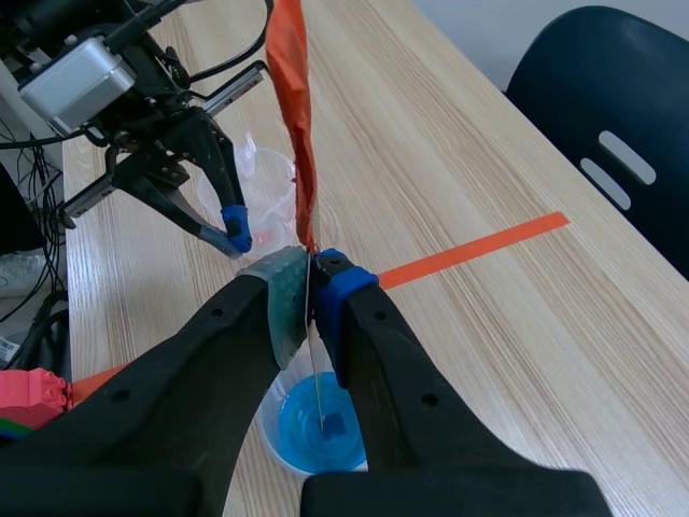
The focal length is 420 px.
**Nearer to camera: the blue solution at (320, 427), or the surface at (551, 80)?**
Should be the blue solution at (320, 427).

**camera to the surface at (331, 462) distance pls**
Depth: 331 mm.

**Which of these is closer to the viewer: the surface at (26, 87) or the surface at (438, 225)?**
The surface at (26, 87) is in front.

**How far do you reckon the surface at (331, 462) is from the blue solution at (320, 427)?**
About 28 mm, straight-line.

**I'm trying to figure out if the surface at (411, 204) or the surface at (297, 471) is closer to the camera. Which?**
The surface at (297, 471), I think.

